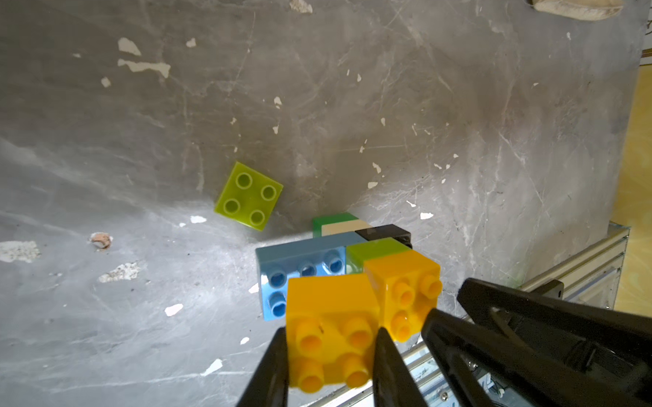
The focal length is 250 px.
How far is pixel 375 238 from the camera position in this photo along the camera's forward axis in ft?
0.492

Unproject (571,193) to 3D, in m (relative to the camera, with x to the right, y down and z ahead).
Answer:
(0.339, -0.012, 0.338)

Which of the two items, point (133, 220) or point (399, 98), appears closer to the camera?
point (133, 220)

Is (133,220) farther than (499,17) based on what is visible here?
No

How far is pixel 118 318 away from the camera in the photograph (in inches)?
5.99

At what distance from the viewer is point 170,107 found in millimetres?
142

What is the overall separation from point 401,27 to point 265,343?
0.255m

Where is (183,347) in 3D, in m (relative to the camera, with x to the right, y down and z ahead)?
(-0.100, 0.094, 0.171)

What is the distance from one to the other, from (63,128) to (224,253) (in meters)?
0.104

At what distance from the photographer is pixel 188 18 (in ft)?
0.452

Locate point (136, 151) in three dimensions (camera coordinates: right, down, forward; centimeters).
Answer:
(-10.8, -2.8, 14.0)

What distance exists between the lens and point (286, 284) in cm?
13.0

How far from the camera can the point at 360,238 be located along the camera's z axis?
5.91 inches

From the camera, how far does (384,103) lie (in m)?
0.197

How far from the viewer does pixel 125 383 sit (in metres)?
0.161

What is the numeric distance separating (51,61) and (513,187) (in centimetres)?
39.1

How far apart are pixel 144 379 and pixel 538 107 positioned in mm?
431

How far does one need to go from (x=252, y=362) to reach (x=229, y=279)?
0.231 feet

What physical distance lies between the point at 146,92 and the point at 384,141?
0.163m

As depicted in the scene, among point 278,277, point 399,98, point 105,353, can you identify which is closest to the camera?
point 278,277

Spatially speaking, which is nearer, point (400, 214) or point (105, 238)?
point (105, 238)

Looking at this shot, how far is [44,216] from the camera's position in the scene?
130mm

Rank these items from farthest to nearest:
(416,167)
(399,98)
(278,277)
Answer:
(416,167)
(399,98)
(278,277)
